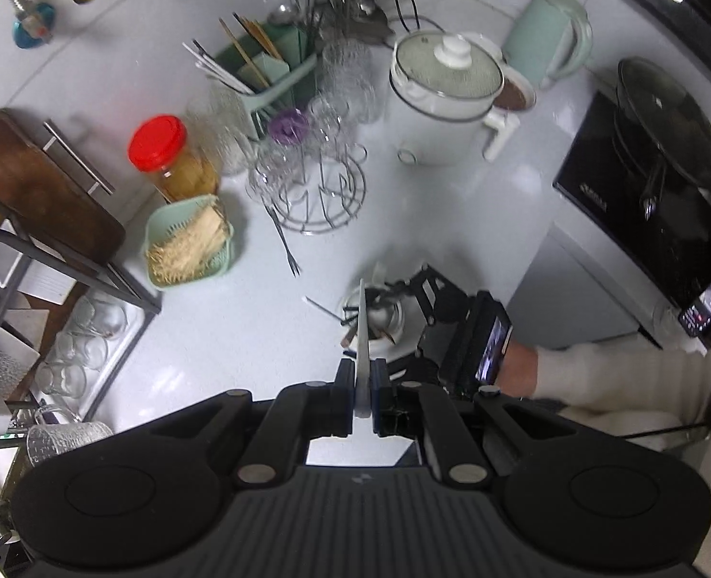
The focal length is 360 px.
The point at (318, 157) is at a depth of 59.6cm.
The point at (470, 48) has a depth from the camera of 45.1cm.
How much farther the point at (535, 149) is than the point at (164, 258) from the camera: 14.4cm.
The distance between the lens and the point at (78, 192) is 35.6cm.
